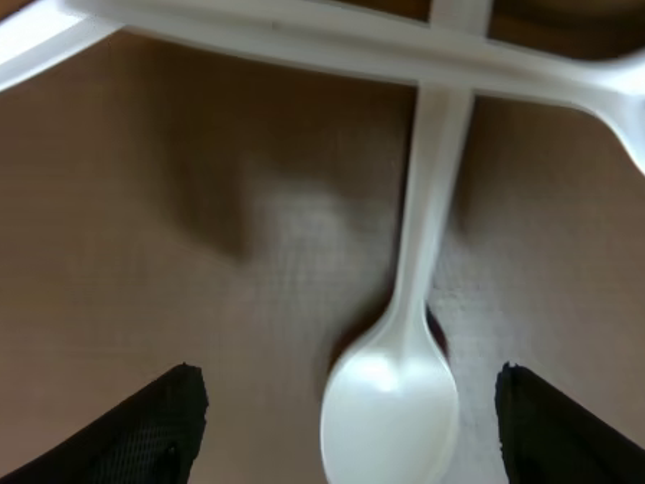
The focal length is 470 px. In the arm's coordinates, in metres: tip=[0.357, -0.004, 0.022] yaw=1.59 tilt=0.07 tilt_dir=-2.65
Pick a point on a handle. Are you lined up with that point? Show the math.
Handle: at (48, 32)
Spot straight below the gripper: (345, 306)
Gap right in the picture ≈ -0.063 m
Gap up in the picture ≈ 0.067 m
Picture right, in the arm's axes = (cos(yaw), sin(yaw)) = (cos(1.59), sin(1.59)) = (-0.019, 1.000)
Picture up, in the arm's axes = (-sin(yaw), cos(yaw)) = (-1.000, -0.019)
Move = gap right · picture right + gap up · picture up = -0.063 · (-0.019, 1.000) + 0.067 · (-1.000, -0.019) = (-0.066, -0.064) m
Goal = tip + move = (0.357, -0.004) + (-0.066, -0.064) = (0.291, -0.068) m
Length of the move = √((-0.066)² + (-0.064)²) = 0.092 m
Lined up (within 0.02 m)? 0.092 ≥ 0.02, so no
